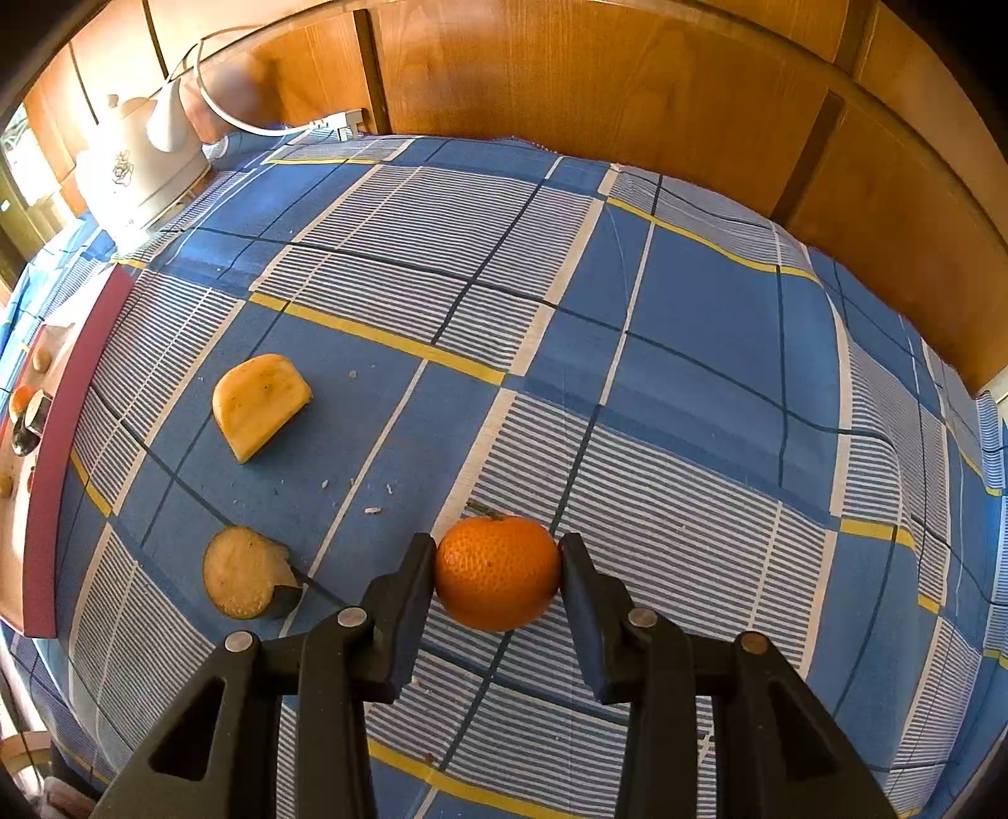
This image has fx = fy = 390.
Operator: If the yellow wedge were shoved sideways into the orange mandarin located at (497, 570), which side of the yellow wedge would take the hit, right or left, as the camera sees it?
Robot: right
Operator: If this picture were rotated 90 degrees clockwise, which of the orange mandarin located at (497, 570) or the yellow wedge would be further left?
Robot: the orange mandarin
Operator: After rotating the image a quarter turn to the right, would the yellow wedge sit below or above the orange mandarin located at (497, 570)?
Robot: above
